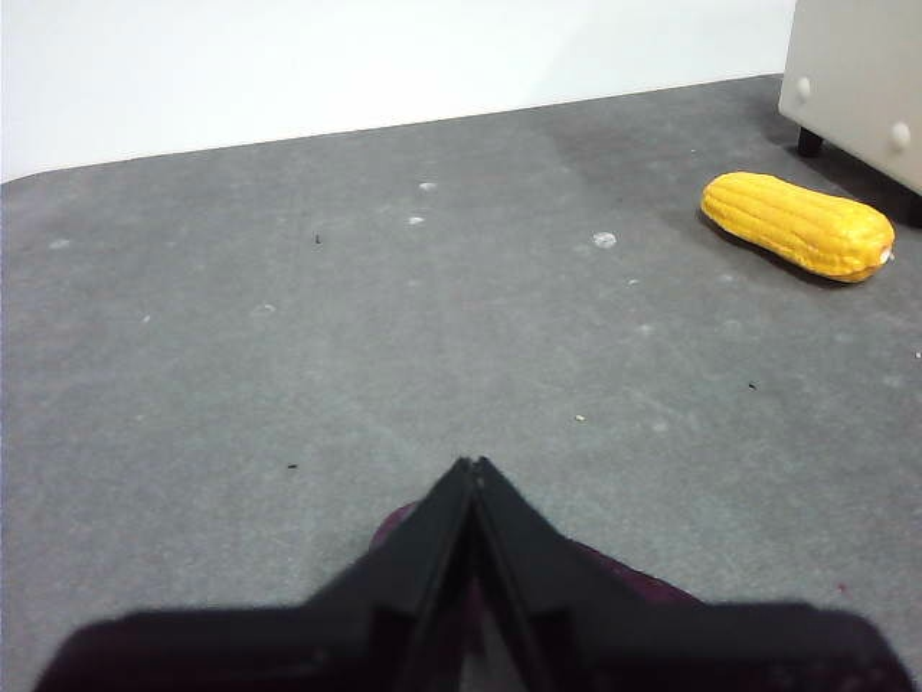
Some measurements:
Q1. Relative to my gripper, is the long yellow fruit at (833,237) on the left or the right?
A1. right

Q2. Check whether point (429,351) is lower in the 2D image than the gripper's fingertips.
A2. no

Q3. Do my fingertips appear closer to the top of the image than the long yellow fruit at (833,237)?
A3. no

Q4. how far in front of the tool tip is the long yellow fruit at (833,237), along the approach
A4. 0.254 m

